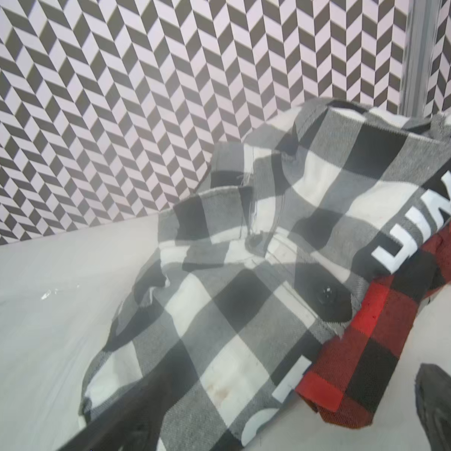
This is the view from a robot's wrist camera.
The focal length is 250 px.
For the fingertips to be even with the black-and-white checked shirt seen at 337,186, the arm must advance 6.0in.
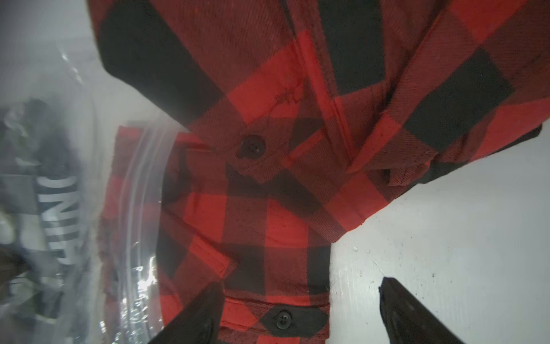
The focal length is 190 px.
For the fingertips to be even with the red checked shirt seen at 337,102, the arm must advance 1.8in.
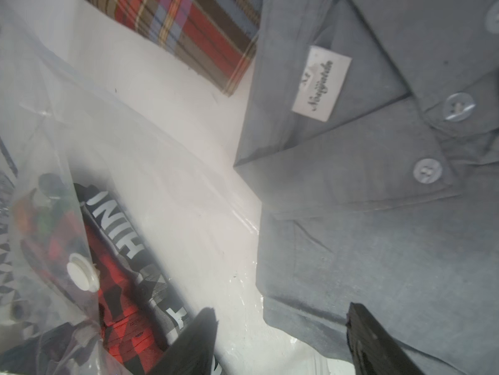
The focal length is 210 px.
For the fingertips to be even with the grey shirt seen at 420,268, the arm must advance 1.2in.
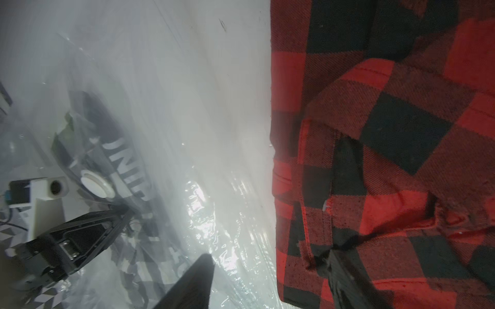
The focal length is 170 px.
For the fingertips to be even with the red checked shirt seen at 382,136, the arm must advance 1.5in.
